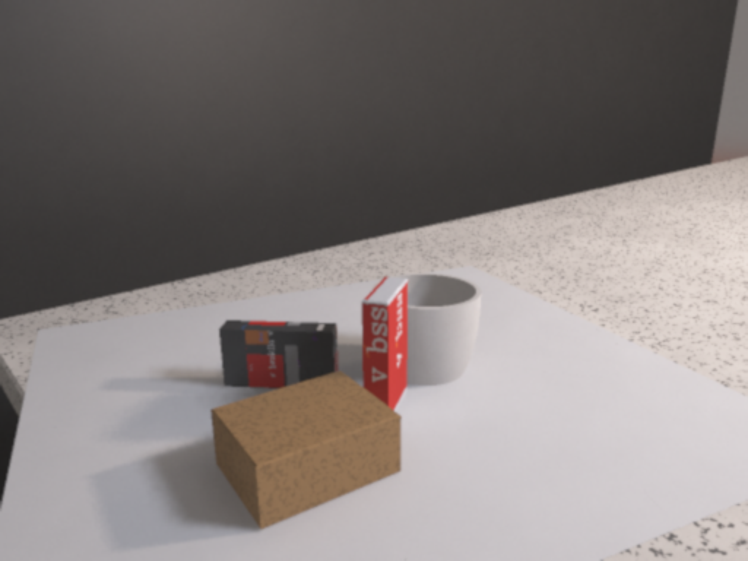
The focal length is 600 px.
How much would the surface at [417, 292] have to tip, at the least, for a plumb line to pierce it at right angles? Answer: 88 degrees
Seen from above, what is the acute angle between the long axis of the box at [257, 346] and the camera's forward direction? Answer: 84 degrees
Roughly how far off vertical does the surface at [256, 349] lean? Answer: 0 degrees
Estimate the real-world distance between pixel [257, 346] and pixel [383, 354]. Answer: 8 centimetres
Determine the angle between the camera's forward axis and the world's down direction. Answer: 72 degrees
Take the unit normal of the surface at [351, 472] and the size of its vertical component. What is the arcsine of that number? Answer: 0 degrees
